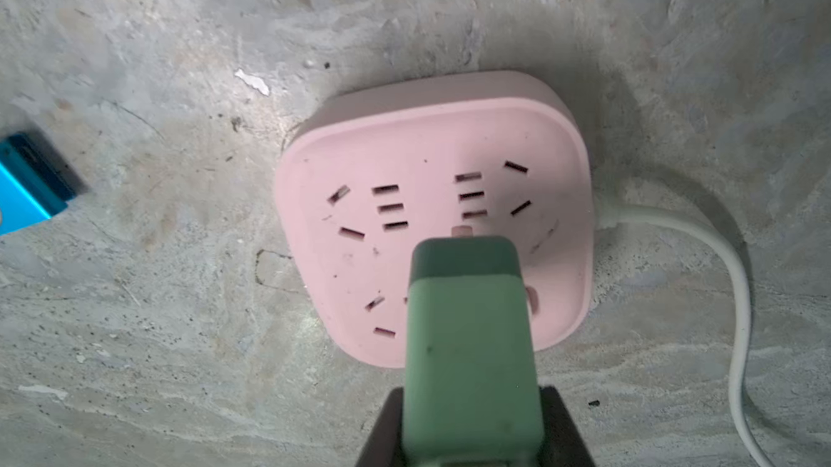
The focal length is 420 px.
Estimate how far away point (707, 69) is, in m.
0.143
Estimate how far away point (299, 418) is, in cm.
22.6
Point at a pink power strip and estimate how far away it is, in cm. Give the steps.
Location: (411, 160)
Edges: (288, 238), (591, 200)
Size in the image = sqrt((591 - 288)^2 + (238 - 200)^2) = 305 px
Real size ≈ 9.7 cm
Distance = focal length * real size / size in the image = 420 * 9.7 / 305 = 13.4 cm
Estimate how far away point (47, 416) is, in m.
0.222
